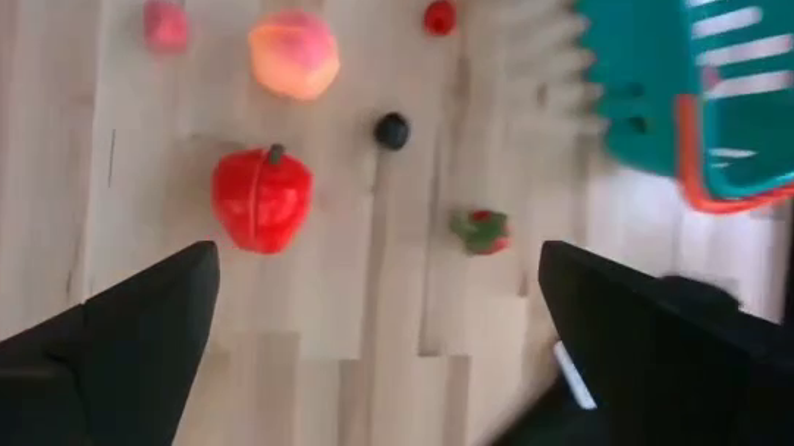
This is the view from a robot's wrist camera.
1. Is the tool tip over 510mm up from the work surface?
No.
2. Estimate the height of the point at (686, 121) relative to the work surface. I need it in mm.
Approximately 94mm.
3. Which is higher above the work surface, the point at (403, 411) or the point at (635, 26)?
The point at (635, 26).
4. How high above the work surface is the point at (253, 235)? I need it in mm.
Approximately 38mm.
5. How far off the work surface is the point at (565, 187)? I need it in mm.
Approximately 0mm.
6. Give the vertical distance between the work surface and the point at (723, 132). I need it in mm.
Approximately 21mm.
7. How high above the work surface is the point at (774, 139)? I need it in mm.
Approximately 56mm.
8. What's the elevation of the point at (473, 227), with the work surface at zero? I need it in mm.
Approximately 19mm.
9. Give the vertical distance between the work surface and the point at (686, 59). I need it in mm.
Approximately 100mm.
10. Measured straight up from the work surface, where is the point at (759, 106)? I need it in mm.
Approximately 39mm.
